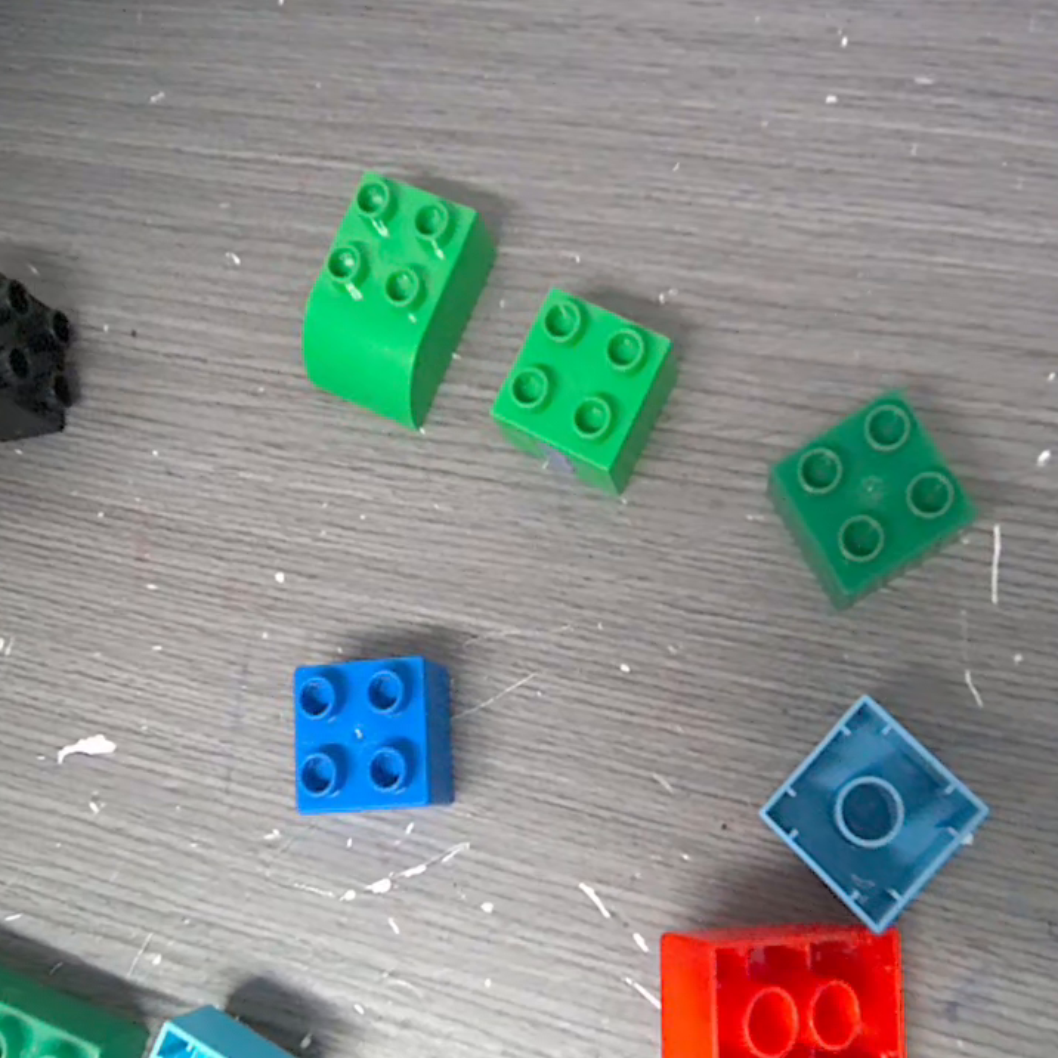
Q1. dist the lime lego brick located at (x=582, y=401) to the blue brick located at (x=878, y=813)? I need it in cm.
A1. 10.3 cm

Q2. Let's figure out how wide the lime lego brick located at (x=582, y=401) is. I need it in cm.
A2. 3.3 cm

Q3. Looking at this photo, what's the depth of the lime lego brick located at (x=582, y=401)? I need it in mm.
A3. 218 mm

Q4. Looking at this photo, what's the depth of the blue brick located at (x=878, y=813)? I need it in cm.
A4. 19.8 cm

